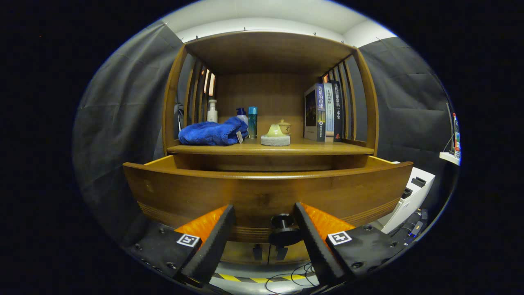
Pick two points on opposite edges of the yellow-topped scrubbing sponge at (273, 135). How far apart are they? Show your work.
Physical size ≈ 6.3 cm
Opposite edges: (264, 135), (288, 135)
Size in the image = 288 - 264 = 24 px
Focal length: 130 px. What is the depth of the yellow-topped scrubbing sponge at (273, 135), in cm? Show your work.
Distance from the camera = focal length · physical size / size in the image = 130 · 6.3 / 24 = 34.1 cm
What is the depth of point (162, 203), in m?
0.14
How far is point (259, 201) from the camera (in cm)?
14.3
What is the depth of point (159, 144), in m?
0.76
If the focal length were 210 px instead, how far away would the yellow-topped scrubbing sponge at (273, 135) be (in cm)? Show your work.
Distance from the camera = focal length · physical size / size in the image = 210 · 6.3 / 24 = 55.1 cm
